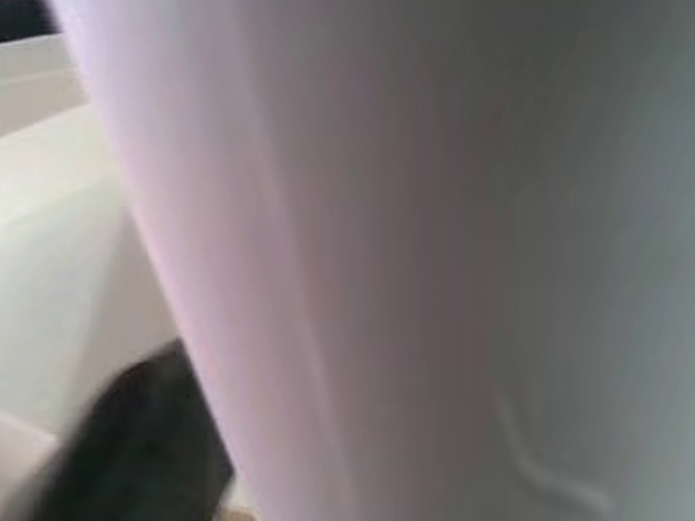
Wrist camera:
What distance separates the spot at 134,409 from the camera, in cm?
6.9
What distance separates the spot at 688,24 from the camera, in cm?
4.1
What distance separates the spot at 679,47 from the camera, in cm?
4.1
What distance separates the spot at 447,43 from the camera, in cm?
4.3
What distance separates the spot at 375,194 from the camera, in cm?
4.8
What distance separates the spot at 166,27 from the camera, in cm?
4.9
